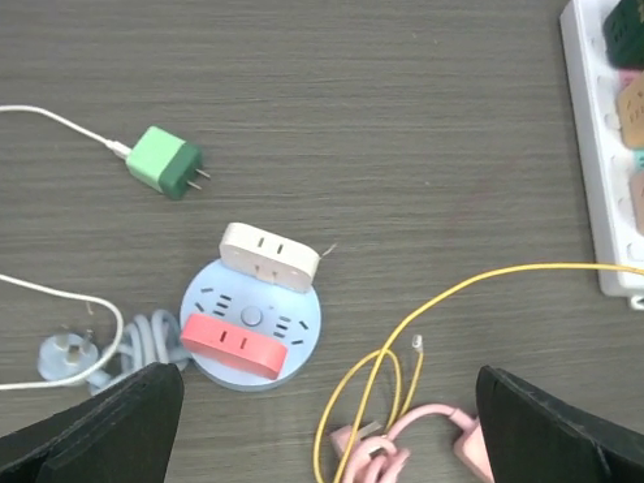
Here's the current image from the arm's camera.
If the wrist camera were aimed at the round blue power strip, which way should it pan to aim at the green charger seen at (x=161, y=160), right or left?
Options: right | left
left
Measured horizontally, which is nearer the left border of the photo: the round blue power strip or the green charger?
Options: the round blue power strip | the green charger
the green charger
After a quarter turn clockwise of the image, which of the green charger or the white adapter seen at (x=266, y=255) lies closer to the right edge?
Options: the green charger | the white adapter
the green charger
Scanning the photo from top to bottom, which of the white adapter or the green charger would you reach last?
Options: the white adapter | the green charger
the white adapter
